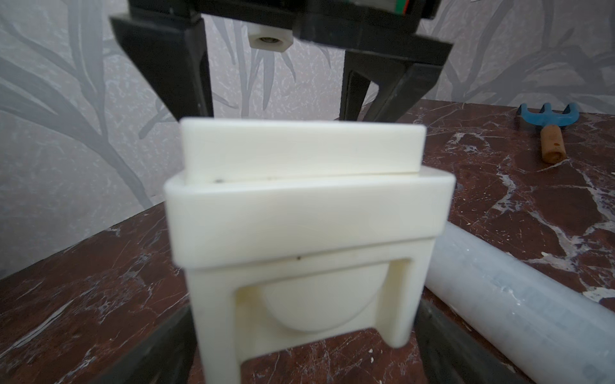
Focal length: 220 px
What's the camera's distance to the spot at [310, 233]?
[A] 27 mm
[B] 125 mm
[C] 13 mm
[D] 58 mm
D
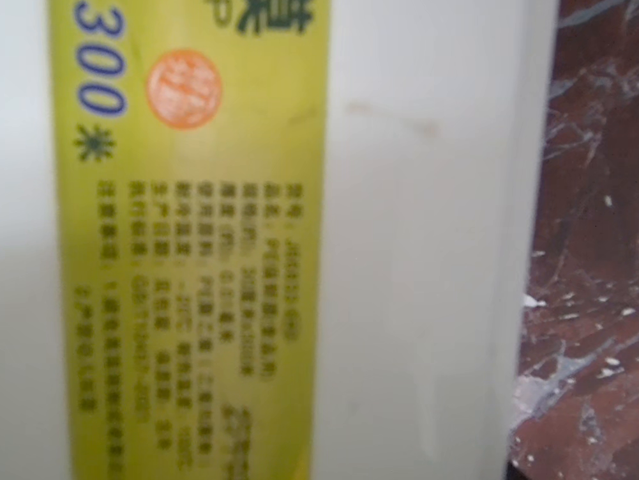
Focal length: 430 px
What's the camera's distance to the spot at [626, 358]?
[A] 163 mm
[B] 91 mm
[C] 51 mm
A
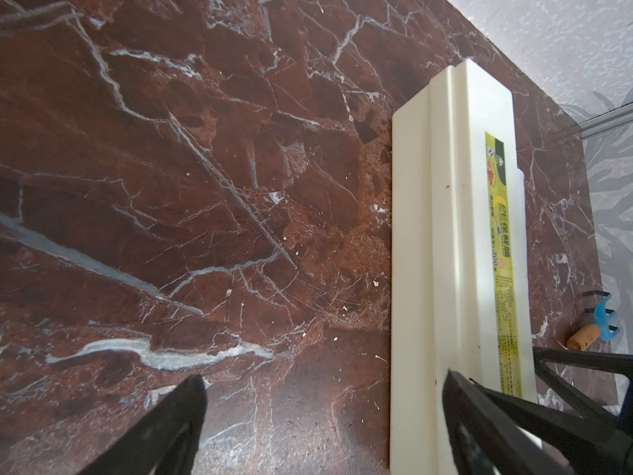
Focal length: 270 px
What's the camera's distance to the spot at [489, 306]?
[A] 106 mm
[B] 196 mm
B
